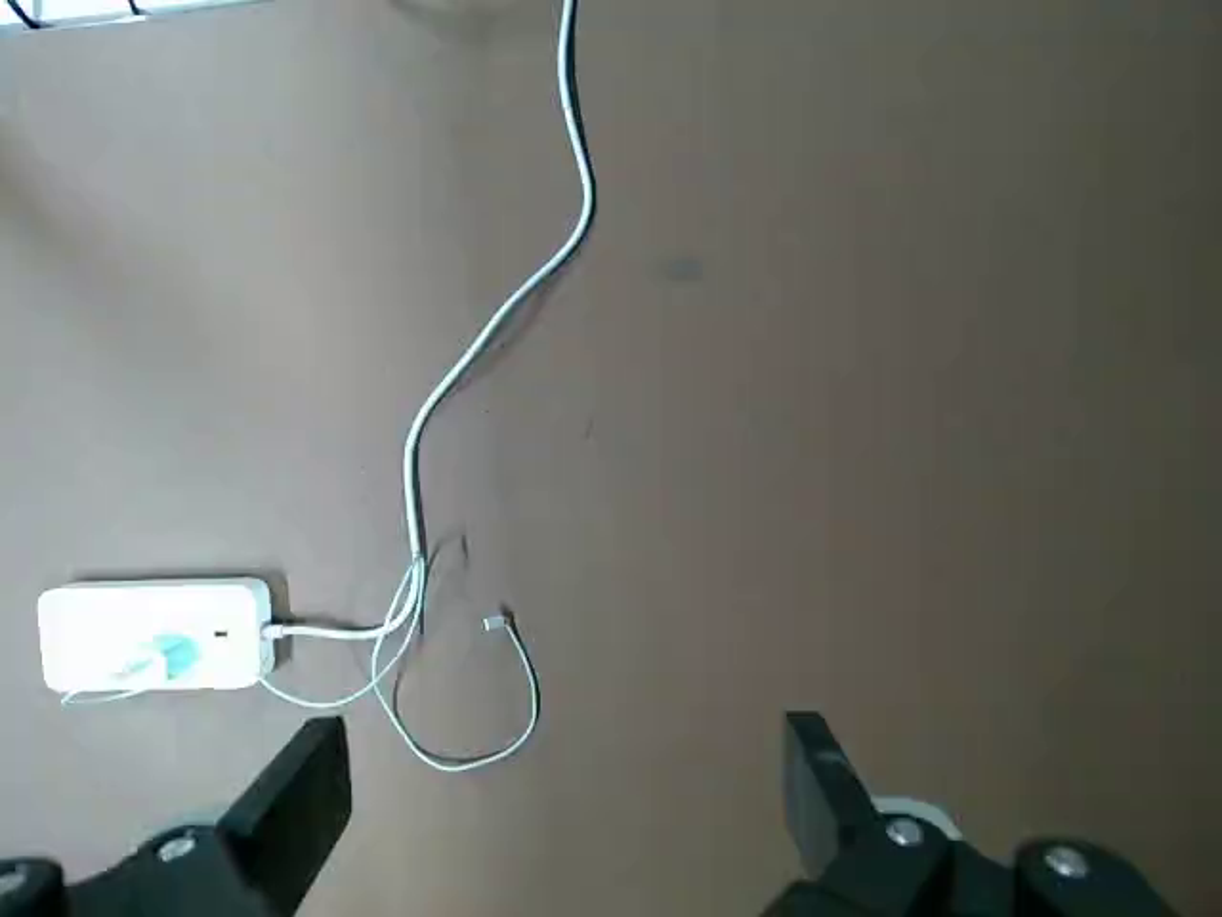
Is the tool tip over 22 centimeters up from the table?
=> Yes.
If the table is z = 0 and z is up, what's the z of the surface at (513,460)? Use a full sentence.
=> Measured up from the table, the surface at (513,460) is at 0.0 centimeters.
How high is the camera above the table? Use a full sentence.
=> The camera is 62.4 centimeters above the table.
